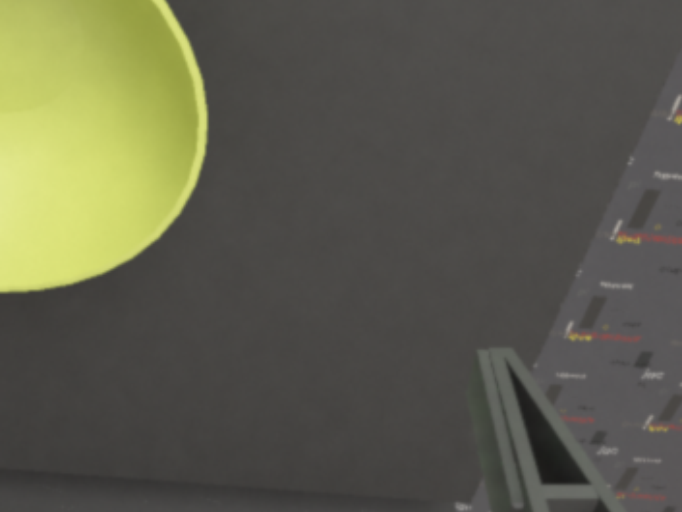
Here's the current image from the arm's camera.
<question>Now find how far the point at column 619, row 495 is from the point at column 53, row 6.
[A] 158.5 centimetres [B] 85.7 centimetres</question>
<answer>A</answer>
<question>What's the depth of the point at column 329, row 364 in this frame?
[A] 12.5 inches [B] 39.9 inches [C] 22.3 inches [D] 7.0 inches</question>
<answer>C</answer>
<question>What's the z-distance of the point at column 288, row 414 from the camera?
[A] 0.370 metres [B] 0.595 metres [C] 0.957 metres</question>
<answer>B</answer>
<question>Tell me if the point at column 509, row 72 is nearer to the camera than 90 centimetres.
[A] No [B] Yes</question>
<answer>B</answer>
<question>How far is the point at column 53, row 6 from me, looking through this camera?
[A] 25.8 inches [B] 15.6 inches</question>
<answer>B</answer>
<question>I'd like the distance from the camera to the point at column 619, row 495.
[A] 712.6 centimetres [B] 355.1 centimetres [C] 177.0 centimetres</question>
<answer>C</answer>
